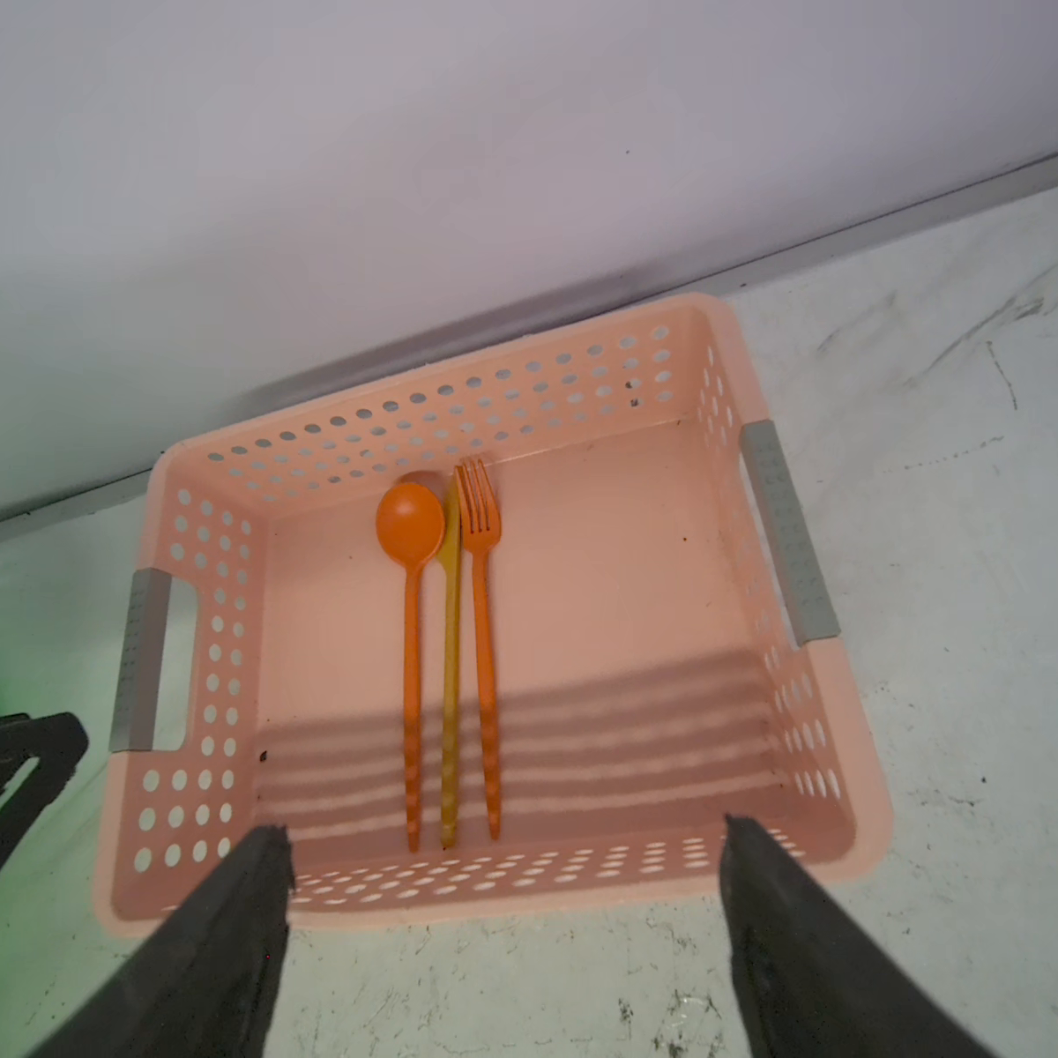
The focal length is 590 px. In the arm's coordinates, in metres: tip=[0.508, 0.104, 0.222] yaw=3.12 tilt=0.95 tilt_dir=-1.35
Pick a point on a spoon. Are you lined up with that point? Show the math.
Spoon: at (409, 512)
Where the gripper would land if lowered straight down: (628, 824)
Gap right in the picture ≈ -0.101 m
Gap up in the picture ≈ 0.146 m
Picture right, in the arm's axes = (cos(yaw), sin(yaw)) = (cos(3.12), sin(3.12)) = (-1.000, 0.022)
Picture up, in the arm's axes = (-sin(yaw), cos(yaw)) = (-0.022, -1.000)
Move = gap right × picture right + gap up × picture up = -0.101 × (-1.000, 0.022) + 0.146 × (-0.022, -1.000) = (0.098, -0.148) m
Goal = tip + move = (0.508, 0.104) + (0.098, -0.148) = (0.606, -0.044) m
Length of the move = √(0.098² + (-0.148)²) = 0.178 m
Lined up (within 0.02 m)? 0.178 ≥ 0.02, so no
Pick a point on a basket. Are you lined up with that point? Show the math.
Basket: at (679, 696)
Where the gripper would land if lowered straight down: (628, 824)
Gap right in the picture ≈ 0.028 m
Gap up in the picture ≈ 0.051 m
Picture right, in the arm's axes = (cos(yaw), sin(yaw)) = (cos(3.12), sin(3.12)) = (-1.000, 0.022)
Picture up, in the arm's axes = (-sin(yaw), cos(yaw)) = (-0.022, -1.000)
Move = gap right × picture right + gap up × picture up = 0.028 × (-1.000, 0.022) + 0.051 × (-0.022, -1.000) = (-0.029, -0.050) m
Goal = tip + move = (0.508, 0.104) + (-0.029, -0.050) = (0.479, 0.054) m
Length of the move = √((-0.029)² + (-0.050)²) = 0.058 m
Lined up (within 0.02 m)? 0.058 ≥ 0.02, so no
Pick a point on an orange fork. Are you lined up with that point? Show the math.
Orange fork: at (480, 504)
Where the gripper would land if lowered straight down: (628, 824)
Gap right in the picture ≈ -0.065 m
Gap up in the picture ≈ 0.152 m
Picture right, in the arm's axes = (cos(yaw), sin(yaw)) = (cos(3.12), sin(3.12)) = (-1.000, 0.022)
Picture up, in the arm's axes = (-sin(yaw), cos(yaw)) = (-0.022, -1.000)
Move = gap right × picture right + gap up × picture up = -0.065 × (-1.000, 0.022) + 0.152 × (-0.022, -1.000) = (0.062, -0.153) m
Goal = tip + move = (0.508, 0.104) + (0.062, -0.153) = (0.570, -0.049) m
Length of the move = √(0.062² + (-0.153)²) = 0.165 m
Lined up (within 0.02 m)? 0.165 ≥ 0.02, so no
